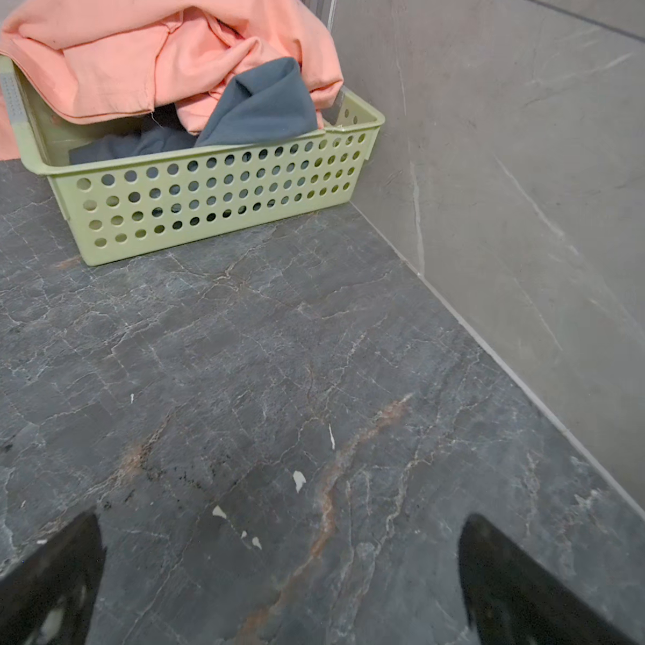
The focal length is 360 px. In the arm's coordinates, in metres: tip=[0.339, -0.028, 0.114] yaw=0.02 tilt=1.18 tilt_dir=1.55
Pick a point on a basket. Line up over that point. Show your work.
Basket: pixel (214, 201)
Going straight down, the gripper lands at: (252, 589)
Gap right in the image ≈ -0.046 m
Gap up in the image ≈ 0.246 m
Image right, in the arm's axes = (cos(yaw), sin(yaw)) = (cos(0.02), sin(0.02)) = (1.000, 0.020)
Image up, in the arm's axes = (-sin(yaw), cos(yaw)) = (-0.020, 1.000)
Move = gap right × image right + gap up × image up = -0.046 × (1.000, 0.020) + 0.246 × (-0.020, 1.000) = (-0.051, 0.245) m
New position = tip + move = (0.339, -0.028) + (-0.051, 0.245) = (0.288, 0.217) m
Distance to move = √((-0.051)² + 0.245²) = 0.250 m
Already lined up (within 0.02 m)? 0.250 ≥ 0.02, so no
